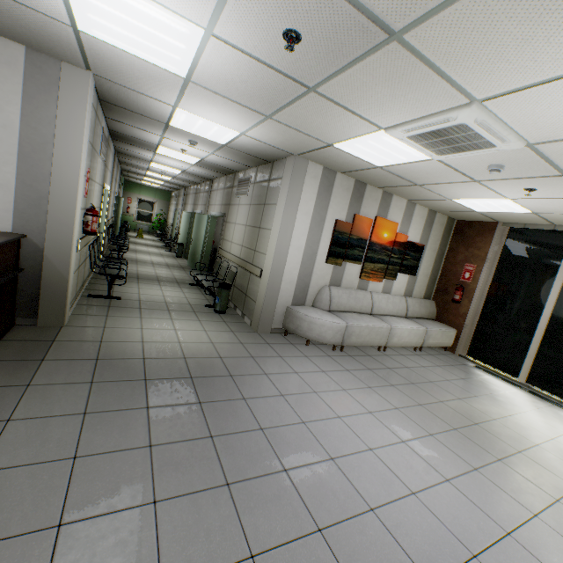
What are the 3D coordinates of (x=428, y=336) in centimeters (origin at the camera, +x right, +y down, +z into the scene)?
(340, 127, 649)

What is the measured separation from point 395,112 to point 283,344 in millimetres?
3805

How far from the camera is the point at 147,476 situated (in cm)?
202

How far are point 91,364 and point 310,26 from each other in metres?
3.79

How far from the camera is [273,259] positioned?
16.9 feet

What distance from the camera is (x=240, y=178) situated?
7359 millimetres

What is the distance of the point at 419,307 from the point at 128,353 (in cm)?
651

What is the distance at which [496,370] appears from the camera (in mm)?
6227

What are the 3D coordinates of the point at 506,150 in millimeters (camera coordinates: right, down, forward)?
(2431, -1413, 3045)

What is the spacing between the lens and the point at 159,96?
12.1 feet

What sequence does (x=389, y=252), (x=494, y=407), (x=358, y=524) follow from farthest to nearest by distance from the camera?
(x=389, y=252) → (x=494, y=407) → (x=358, y=524)

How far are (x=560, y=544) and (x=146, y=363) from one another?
4.20 m

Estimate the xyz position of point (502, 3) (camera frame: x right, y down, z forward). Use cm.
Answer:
(116, -145, 147)

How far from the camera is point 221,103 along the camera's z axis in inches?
136

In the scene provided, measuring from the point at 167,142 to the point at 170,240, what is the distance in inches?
356

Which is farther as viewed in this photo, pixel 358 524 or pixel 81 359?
pixel 81 359

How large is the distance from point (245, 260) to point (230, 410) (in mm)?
3771

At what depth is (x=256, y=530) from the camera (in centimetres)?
181

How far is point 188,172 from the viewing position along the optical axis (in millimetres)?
9547

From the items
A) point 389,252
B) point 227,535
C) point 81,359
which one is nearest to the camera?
point 227,535

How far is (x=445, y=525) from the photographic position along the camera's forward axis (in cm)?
216

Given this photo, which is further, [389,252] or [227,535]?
[389,252]

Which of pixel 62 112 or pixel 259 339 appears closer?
pixel 62 112
